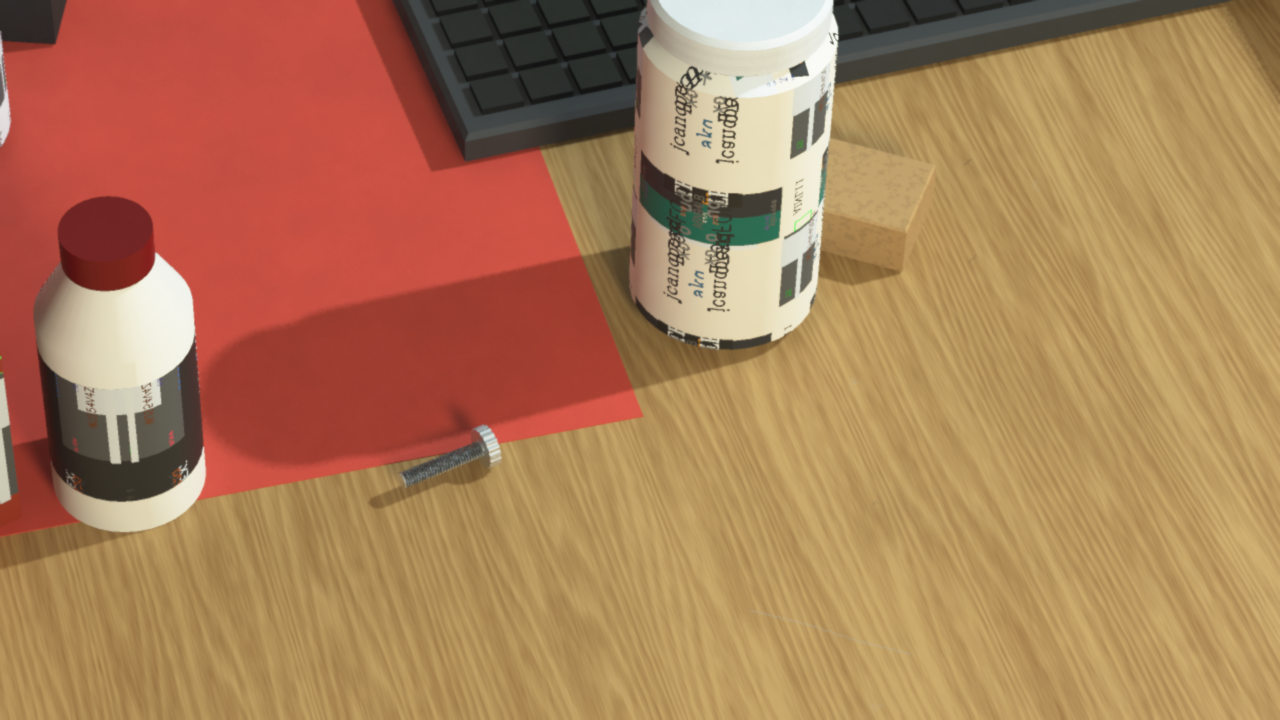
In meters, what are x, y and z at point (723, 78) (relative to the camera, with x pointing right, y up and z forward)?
(0.027, 0.092, 1.265)

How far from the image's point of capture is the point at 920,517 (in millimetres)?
1305

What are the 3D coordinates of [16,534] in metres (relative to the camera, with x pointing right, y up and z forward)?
(-0.207, -0.058, 1.288)

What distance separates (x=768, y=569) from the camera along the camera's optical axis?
128.7 centimetres

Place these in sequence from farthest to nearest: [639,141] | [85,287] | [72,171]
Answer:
[72,171] → [639,141] → [85,287]

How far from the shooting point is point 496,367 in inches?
53.05

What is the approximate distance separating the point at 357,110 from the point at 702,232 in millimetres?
186

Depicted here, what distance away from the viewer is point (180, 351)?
124.7 cm

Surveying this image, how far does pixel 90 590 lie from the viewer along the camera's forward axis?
1.27 meters

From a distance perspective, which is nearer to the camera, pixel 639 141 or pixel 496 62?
pixel 639 141

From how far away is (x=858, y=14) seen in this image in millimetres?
1462

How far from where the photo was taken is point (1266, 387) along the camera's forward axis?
4.435 ft

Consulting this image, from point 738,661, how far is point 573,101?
260mm

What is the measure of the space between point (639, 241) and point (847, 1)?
0.583 ft

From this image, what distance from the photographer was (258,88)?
56.88 inches

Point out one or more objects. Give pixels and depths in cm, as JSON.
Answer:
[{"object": "bolt", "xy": [455, 458], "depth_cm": 130.5}]

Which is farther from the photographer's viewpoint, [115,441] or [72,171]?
[72,171]

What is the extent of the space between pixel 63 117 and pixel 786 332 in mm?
286
